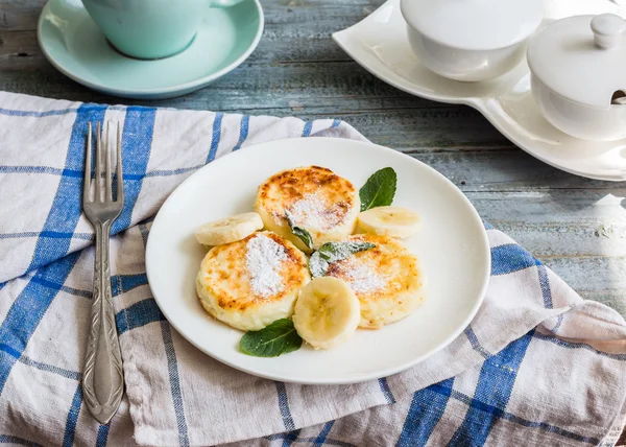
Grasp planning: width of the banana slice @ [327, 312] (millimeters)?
Best guess: 34 mm.

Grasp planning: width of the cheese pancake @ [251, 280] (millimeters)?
Best guess: 60 mm.

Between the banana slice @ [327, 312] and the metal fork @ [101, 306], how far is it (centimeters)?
I'd say 12.9 cm.

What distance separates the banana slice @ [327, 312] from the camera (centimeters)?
Maybe 58.8 cm.

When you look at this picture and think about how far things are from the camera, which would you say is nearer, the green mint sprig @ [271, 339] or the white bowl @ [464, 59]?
It looks like the green mint sprig is nearer.

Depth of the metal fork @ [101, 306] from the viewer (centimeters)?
Its depth is about 62.7 cm.

